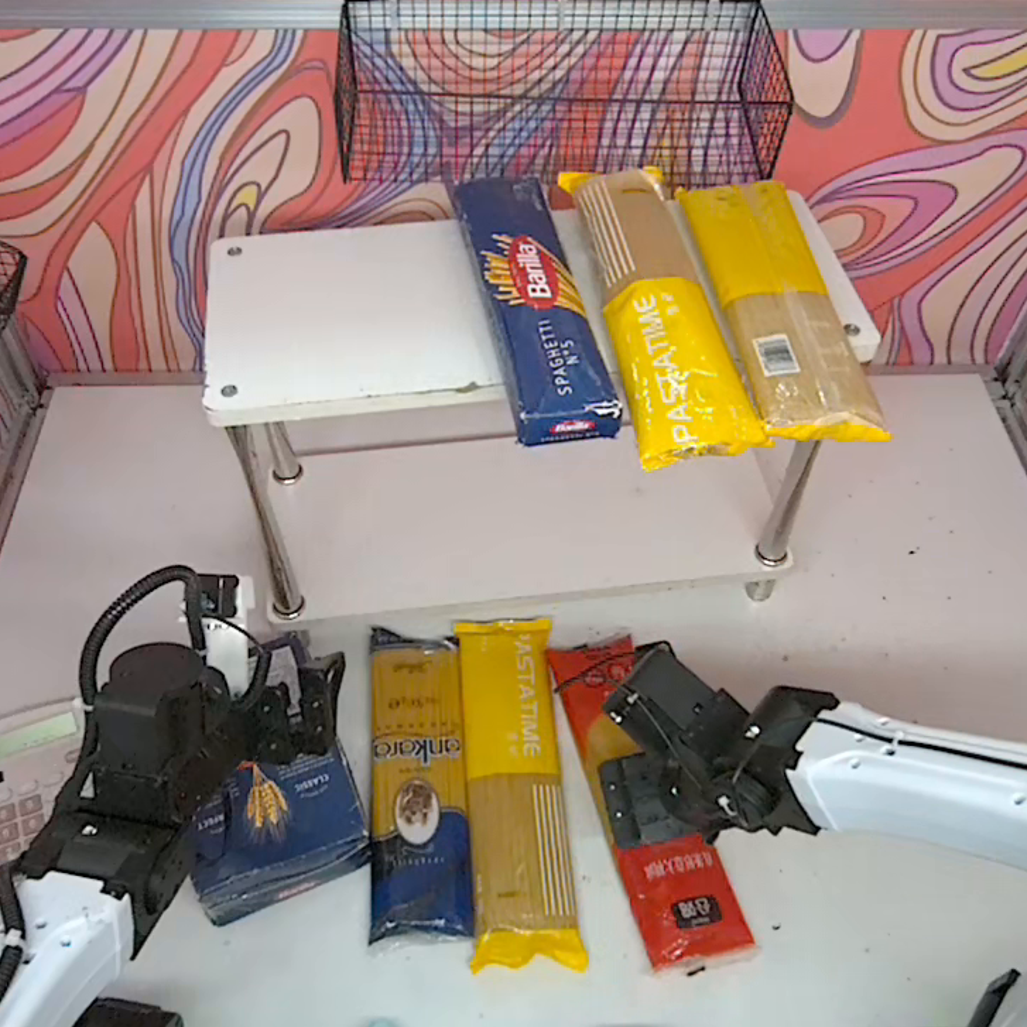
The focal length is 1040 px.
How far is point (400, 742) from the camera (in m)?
0.912
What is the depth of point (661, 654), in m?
0.712
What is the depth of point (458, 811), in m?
0.883
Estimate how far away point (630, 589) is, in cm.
97.6
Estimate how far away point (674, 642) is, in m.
1.005
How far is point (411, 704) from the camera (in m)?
0.941
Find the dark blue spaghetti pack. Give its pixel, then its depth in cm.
(560, 370), 69.9 cm
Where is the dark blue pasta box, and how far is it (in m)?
(266, 832), 0.818 m
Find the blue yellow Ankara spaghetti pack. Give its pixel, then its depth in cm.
(421, 827), 86.8 cm
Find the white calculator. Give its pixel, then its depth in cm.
(7, 773), 88.9 cm
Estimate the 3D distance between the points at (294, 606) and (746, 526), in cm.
44.4
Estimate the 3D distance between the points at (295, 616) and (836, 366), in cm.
51.8
